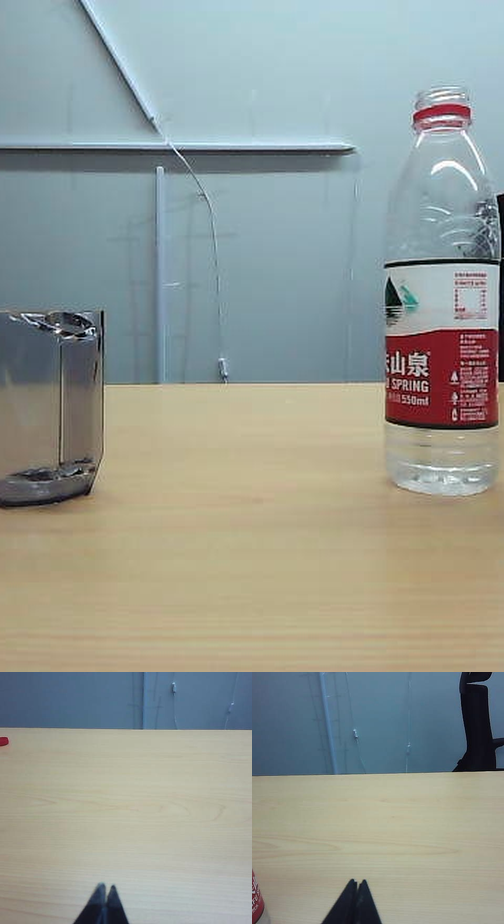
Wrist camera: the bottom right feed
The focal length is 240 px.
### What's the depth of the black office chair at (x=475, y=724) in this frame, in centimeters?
113.9

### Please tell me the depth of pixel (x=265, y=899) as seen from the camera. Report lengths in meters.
0.314

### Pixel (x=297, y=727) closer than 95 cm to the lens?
Nope

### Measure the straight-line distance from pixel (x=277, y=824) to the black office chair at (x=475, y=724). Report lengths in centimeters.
102.0

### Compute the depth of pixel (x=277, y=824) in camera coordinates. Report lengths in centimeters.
48.9

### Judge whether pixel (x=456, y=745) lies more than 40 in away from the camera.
Yep

